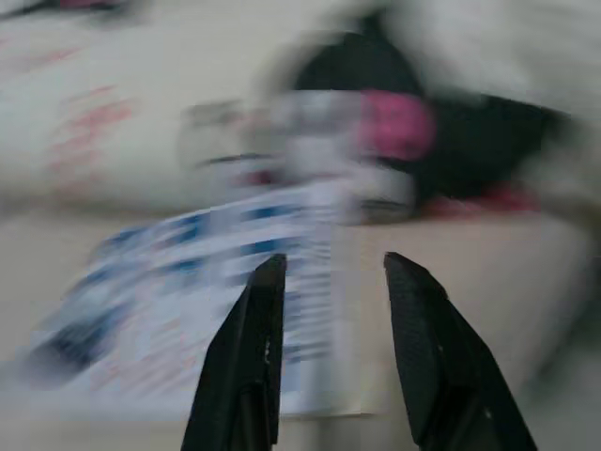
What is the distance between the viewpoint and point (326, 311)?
214 millimetres

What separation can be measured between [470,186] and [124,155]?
22.4cm

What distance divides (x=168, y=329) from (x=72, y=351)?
0.064m

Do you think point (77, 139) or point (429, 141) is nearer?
point (429, 141)

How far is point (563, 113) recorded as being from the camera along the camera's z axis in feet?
0.614

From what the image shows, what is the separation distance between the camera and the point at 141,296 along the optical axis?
24.7 centimetres

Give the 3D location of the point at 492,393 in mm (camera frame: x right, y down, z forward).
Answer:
(33, 30, 65)

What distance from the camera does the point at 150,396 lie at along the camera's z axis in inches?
8.04

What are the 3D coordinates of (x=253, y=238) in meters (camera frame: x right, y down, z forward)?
(-0.031, 0.011, 0.248)

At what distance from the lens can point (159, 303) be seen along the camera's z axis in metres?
0.240

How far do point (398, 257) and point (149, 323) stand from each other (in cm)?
18.1

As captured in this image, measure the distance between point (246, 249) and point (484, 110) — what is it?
0.521 ft

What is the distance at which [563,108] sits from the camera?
186 millimetres

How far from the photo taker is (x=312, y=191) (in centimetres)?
23.2

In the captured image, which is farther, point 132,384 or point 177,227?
point 177,227

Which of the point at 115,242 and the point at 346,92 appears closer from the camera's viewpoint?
the point at 346,92

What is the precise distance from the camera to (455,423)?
6.8 cm

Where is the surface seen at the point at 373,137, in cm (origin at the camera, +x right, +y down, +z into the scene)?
(4.1, -4.7, 21.3)

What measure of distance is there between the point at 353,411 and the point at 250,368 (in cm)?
13.8

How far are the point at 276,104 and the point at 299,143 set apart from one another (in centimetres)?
2.9

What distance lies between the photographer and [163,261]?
26.0cm
